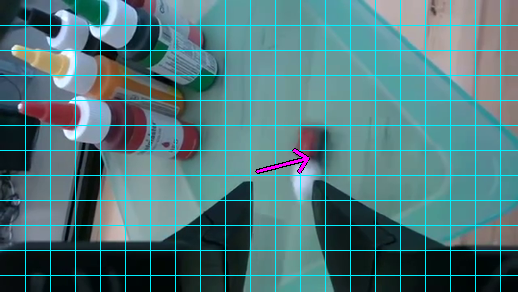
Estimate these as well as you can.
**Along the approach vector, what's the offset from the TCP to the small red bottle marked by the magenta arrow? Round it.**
approximately 3 inches

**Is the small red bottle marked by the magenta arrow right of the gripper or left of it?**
right

